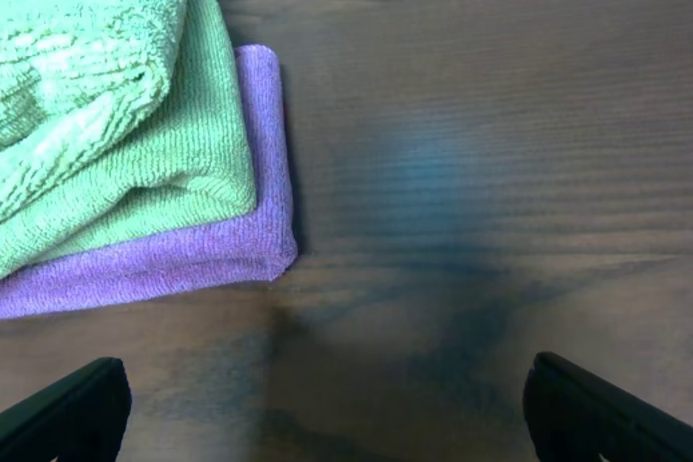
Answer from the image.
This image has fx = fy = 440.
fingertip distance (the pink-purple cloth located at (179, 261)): 0.10m.
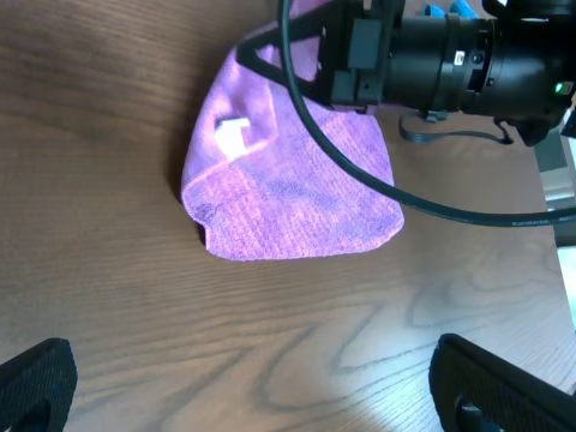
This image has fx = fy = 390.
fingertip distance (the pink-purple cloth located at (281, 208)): 0.27m.
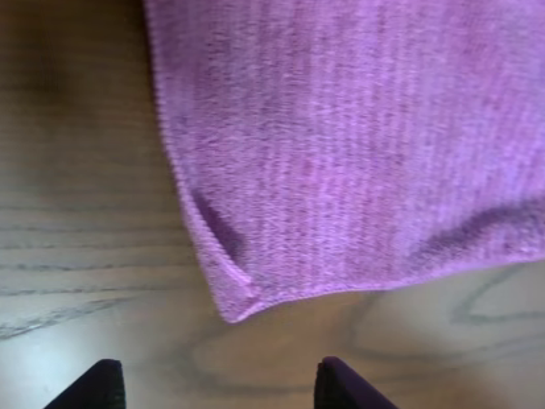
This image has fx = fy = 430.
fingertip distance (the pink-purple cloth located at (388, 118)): 0.16m.
